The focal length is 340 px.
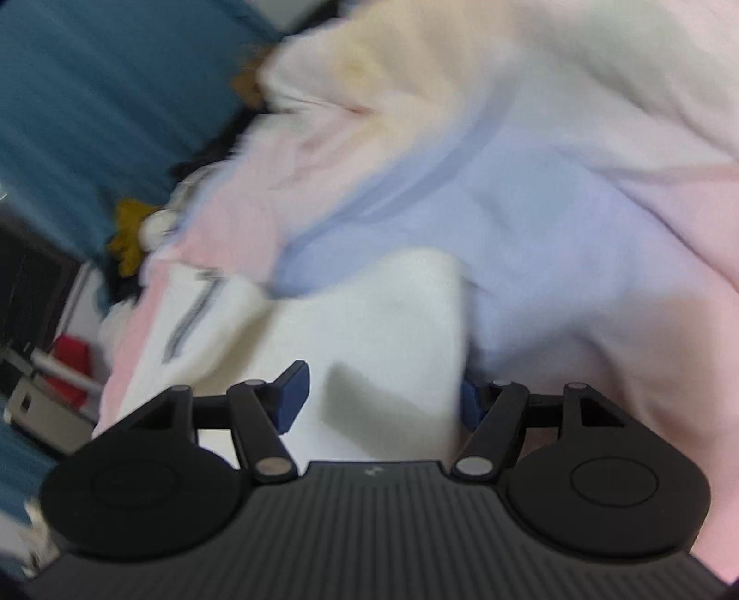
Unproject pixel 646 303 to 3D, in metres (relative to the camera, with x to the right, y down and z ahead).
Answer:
(0.103, 0.005, 0.102)

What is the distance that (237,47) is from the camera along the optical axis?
1285 millimetres

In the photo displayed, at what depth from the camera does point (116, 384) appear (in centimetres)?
40.1

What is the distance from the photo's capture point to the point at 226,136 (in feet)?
4.29

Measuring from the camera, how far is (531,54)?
0.16 meters

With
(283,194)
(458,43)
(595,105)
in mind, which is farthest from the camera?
(283,194)

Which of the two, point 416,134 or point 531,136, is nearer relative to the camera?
point 531,136

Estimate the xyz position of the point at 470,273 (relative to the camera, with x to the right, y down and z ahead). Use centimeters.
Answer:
(4.8, -0.8, 17.1)

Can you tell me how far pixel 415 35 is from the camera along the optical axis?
0.765ft

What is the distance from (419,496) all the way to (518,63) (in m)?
0.23

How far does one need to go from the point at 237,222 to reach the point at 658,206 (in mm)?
373

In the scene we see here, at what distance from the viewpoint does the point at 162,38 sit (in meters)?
1.04

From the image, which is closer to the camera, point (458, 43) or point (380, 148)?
point (458, 43)

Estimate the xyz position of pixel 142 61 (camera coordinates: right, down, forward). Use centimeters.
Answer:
(-105.7, -103.2, 102.2)

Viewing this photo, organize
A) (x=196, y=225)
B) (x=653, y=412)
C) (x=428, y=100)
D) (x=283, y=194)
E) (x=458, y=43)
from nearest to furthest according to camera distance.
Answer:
(x=653, y=412)
(x=458, y=43)
(x=428, y=100)
(x=283, y=194)
(x=196, y=225)

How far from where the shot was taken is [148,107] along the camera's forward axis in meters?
1.12

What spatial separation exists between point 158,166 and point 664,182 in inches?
64.78

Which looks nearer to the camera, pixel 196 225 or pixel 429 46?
pixel 429 46

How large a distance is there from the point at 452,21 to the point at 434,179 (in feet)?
0.43

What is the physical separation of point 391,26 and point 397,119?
0.10 meters

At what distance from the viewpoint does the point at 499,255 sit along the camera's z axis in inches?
6.39

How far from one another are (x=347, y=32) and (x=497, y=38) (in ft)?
0.71

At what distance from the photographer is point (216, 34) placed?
1.19 meters
